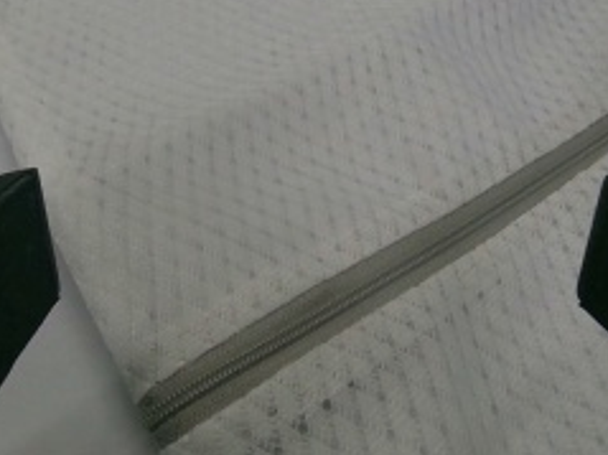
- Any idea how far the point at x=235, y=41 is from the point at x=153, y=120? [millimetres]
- 45 mm.
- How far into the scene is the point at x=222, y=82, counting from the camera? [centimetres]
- 18.5 cm.
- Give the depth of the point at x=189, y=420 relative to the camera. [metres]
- 0.141 m.
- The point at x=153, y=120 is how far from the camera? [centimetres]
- 17.4 cm.
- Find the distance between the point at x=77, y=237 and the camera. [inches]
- 6.1 in.
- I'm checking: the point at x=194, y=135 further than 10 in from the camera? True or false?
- False.
